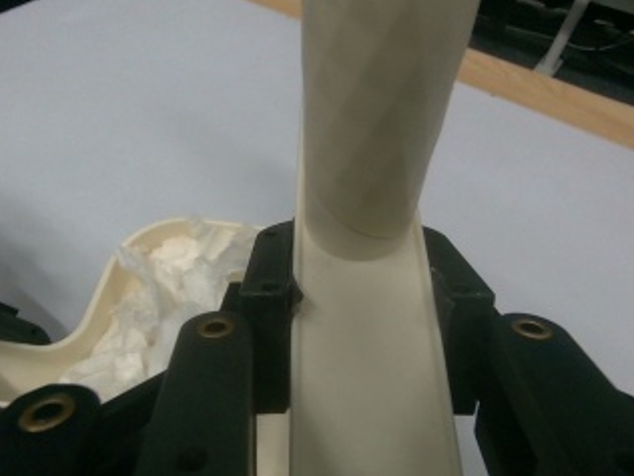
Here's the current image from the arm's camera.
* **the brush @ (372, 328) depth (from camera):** 3.1 in
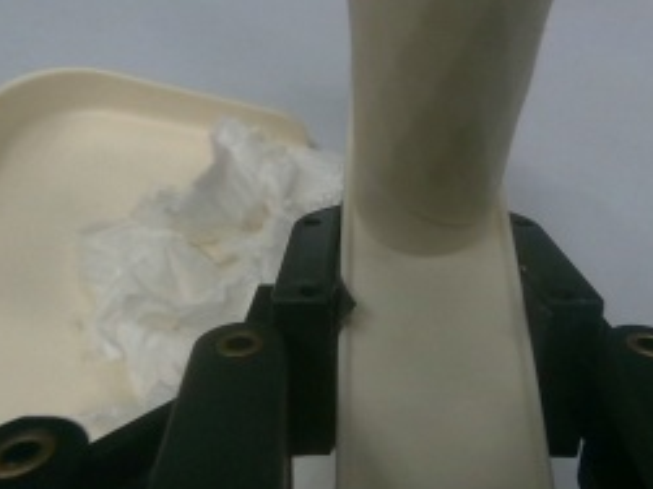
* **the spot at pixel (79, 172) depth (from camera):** 7.9 in
